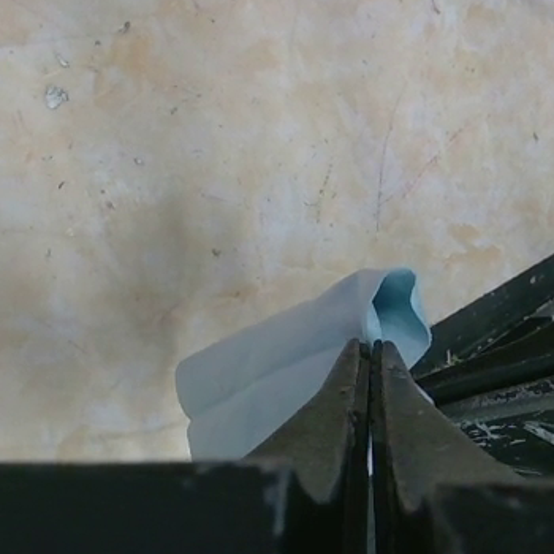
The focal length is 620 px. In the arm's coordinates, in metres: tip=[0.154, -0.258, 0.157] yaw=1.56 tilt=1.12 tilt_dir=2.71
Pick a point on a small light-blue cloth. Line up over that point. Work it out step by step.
Small light-blue cloth: at (246, 383)
Spot straight below the gripper: (153, 347)
Offset right in the image ≈ -0.009 m (measured parallel to the ground, though from here the point appears right of the landing spot)
Offset up in the image ≈ -0.008 m
Image right, in the arm's axes = (cos(yaw), sin(yaw)) = (cos(1.56), sin(1.56)) = (0.011, 1.000)
Image up, in the arm's axes = (-sin(yaw), cos(yaw)) = (-1.000, 0.011)
Move = offset right × image right + offset up × image up = -0.009 × (0.011, 1.000) + (-0.008) × (-1.000, 0.011) = (0.008, -0.009) m
Goal = tip + move = (0.154, -0.258) + (0.008, -0.009) = (0.162, -0.267) m
Length of the move = √(0.008² + (-0.009)²) = 0.012 m
Lined up before moving (within 0.02 m)? 0.012 < 0.02, so yes
